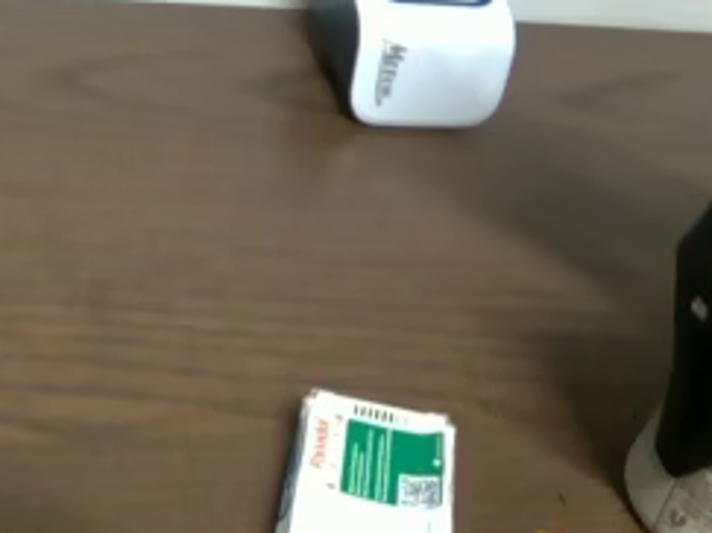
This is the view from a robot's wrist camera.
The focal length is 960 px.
* **farther item, the spot at pixel (476, 411) vs the spot at pixel (476, 10):** the spot at pixel (476, 10)
* **depth at the spot at pixel (432, 224):** 47.5 cm
* **the spot at pixel (476, 411) → the spot at pixel (174, 388) length:** 11.8 cm
